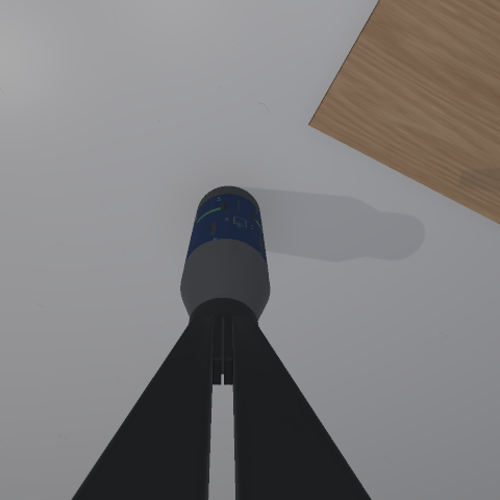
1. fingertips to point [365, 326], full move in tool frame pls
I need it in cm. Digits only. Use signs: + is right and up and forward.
11.2, -12.5, 16.6
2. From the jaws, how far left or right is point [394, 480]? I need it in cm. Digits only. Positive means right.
17.5
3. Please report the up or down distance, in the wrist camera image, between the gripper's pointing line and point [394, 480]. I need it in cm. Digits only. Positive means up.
-32.3
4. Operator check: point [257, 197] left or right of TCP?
right
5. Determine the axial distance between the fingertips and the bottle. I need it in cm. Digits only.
7.0
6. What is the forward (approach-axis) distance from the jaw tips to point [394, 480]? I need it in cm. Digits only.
17.2
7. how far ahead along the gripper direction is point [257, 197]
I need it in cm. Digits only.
16.5
